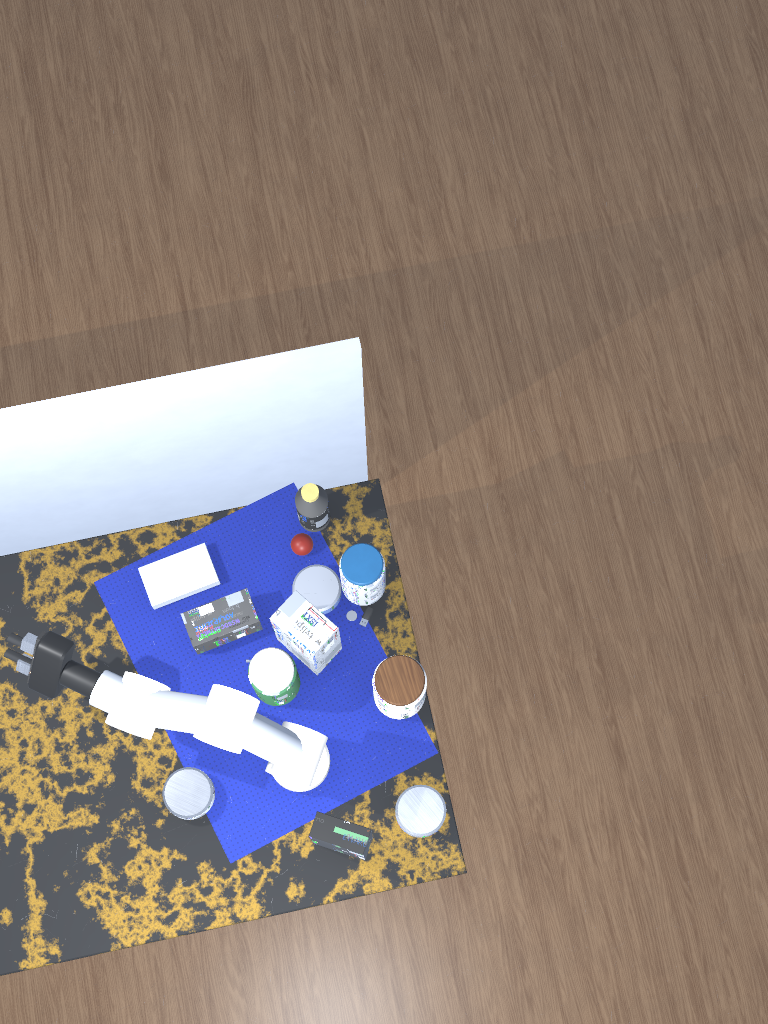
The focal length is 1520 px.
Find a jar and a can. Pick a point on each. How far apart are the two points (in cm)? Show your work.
Jar: pixel (274, 676), depth ≈ 249.6 cm
Can: pixel (188, 793), depth ≈ 254.4 cm
Gap in the image plane ≈ 24.9 cm
Depth gap = 254.4 - 249.6 = 4.8 cm
Straight-line distance = sqrt(gap in the image plane^2 + depth gap^2) = sqrt(24.9^2 + 4.8^2) = 25.4 cm
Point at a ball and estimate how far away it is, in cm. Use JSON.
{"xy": [301, 544], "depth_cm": 265.8}
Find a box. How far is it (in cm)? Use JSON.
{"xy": [306, 632], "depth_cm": 247.2}
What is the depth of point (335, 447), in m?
3.12
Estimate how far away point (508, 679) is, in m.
3.36
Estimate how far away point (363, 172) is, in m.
3.71
